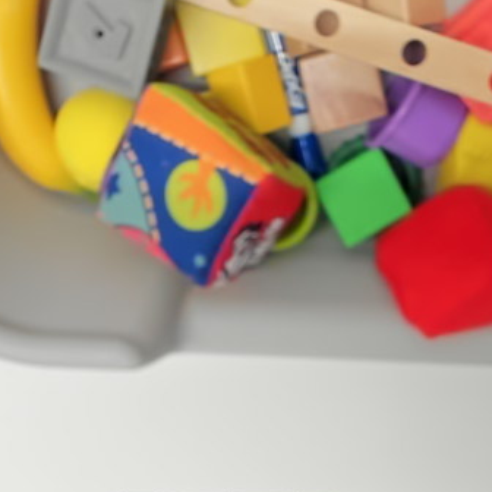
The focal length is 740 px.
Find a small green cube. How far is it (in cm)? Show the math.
Position in the image: (363, 194)
Endpoints: (328, 216), (397, 177)
Size in the image = √((397 - 328)² + (216 - 177)²) = 79 px
True size ≈ 4.7 cm
Depth = focal length · true size / size in the image = 740 · 4.7 / 79 = 44.0 cm
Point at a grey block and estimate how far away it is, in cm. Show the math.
Position in the image: (103, 28)
Endpoints: (45, 14), (160, 45)
Size in the image = √((160 - 45)² + (45 - 14)²) = 119 px
True size ≈ 6.0 cm
Depth = focal length · true size / size in the image = 740 · 6.0 / 119 = 37.3 cm
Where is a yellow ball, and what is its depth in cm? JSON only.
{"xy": [90, 136], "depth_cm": 41.6}
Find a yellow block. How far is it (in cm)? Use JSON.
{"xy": [249, 92], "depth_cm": 42.9}
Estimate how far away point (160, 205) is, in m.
0.376
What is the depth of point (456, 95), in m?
0.421
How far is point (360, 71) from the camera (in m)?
0.437
